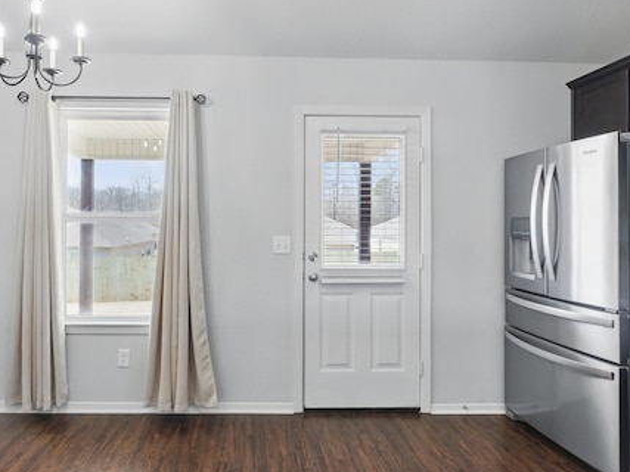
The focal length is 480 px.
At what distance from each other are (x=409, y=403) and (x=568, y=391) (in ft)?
3.40

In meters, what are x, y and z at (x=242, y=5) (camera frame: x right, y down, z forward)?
(-0.45, -1.42, 2.90)

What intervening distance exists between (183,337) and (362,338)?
4.05 ft

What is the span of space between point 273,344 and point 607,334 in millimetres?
1898

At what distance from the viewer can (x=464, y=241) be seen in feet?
11.5

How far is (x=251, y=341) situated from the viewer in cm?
331

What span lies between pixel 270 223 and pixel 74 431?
1.83 meters

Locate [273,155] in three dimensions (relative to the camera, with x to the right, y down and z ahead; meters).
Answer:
(-0.30, -0.56, 3.31)

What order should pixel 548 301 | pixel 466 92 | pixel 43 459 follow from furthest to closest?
pixel 466 92, pixel 548 301, pixel 43 459

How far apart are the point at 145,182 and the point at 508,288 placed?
2606 mm

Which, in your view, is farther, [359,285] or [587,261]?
[359,285]

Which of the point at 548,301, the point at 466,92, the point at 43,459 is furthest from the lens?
the point at 466,92

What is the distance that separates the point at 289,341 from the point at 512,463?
145 cm

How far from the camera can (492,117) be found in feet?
11.6

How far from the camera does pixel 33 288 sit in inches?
118

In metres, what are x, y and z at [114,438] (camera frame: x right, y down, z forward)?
(-1.22, 1.22, 2.80)

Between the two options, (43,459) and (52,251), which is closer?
(43,459)

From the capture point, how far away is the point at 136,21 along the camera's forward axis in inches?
115

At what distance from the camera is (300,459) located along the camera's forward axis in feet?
8.81

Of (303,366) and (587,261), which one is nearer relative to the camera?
(587,261)

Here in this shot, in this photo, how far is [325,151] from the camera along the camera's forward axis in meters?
3.39

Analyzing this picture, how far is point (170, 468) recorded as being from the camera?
8.21ft

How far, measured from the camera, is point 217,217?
10.7ft
